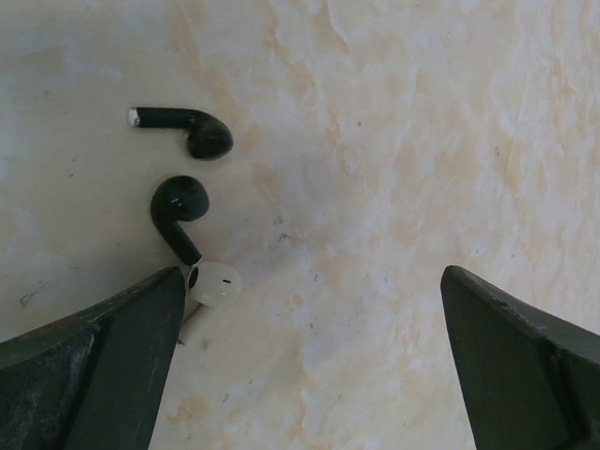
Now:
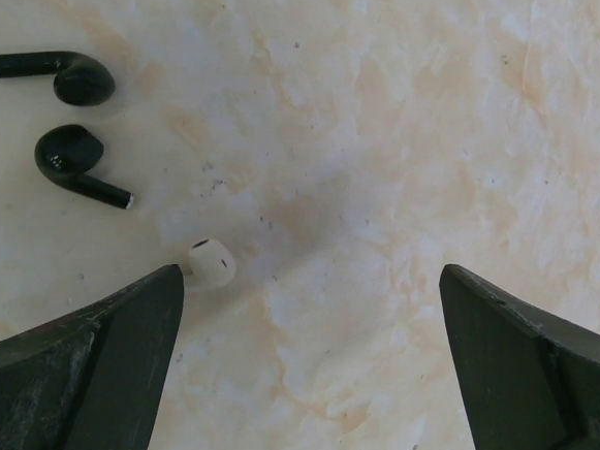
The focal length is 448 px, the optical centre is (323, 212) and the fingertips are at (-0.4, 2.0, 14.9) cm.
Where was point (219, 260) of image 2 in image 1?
[274, 308]
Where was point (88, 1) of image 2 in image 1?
[216, 68]
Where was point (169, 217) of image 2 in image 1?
[242, 264]
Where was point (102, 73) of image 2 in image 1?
[227, 134]
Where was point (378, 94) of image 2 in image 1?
[409, 170]
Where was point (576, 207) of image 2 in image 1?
[530, 278]
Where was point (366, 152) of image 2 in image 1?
[394, 218]
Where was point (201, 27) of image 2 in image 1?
[295, 100]
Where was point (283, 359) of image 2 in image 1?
[305, 402]
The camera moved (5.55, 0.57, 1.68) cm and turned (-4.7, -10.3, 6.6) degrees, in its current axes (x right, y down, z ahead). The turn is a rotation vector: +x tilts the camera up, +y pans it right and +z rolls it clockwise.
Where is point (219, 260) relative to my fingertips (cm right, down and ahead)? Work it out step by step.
In image 1: (274, 308)
Lens distortion: small
Without the rotation = (274, 308) rotated by (4.7, 10.3, -6.6) degrees = (364, 270)
Shift in x = 364 − 219 = 145 px
Pixels from centre = 364 − 323 = 41 px
Depth = (focal length × move right − pixels from centre × move ahead) ÷ shift = (448 × 5.55 − 41 × 1.68) ÷ 145 = (2486.4 − 68.88) ÷ 145 = 2417.52 ÷ 145 = 16.7 cm
Right of the camera = (x − centre x) × depth ÷ focal length = (219 − 323) × 16.7 ÷ 448 = -3.9 cm
Down from the camera = (y − centre y) × depth ÷ focal length = (260 − 212) × 16.7 ÷ 448 = 1.8 cm
Offset = (right, down, depth) − fingertips = (-3.9, 1.8, 16.7) − (-0.4, 2.0, 14.9) = (-3.5, -0.2, 1.8) cm
Between the fingers? maybe
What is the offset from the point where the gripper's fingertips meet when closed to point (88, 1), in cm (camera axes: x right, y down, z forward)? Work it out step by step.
In image 1: (216, 68)
Lens distortion: small
Without the rotation = (216, 68) rotated by (4.7, 10.3, -6.6) degrees = (279, 40)
Shift in x = 279 − 88 = 191 px
Pixels from centre = 279 − 323 = -44 px
Depth = (focal length × move right − pixels from centre × move ahead) ÷ shift = (448 × 5.55 − (-44) × 1.68) ÷ 191 = (2486.4 − (-73.92)) ÷ 191 = 2560.32 ÷ 191 = 13.4 cm
Right of the camera = (x − centre x) × depth ÷ focal length = (88 − 323) × 13.4 ÷ 448 = -7.0 cm
Down from the camera = (y − centre y) × depth ÷ focal length = (1 − 212) × 13.4 ÷ 448 = -6.3 cm
Offset = (right, down, depth) − fingertips = (-7.0, -6.3, 13.4) − (-0.4, 2.0, 14.9) = (-6.6, -8.3, -1.5) cm
Between the fingers? no
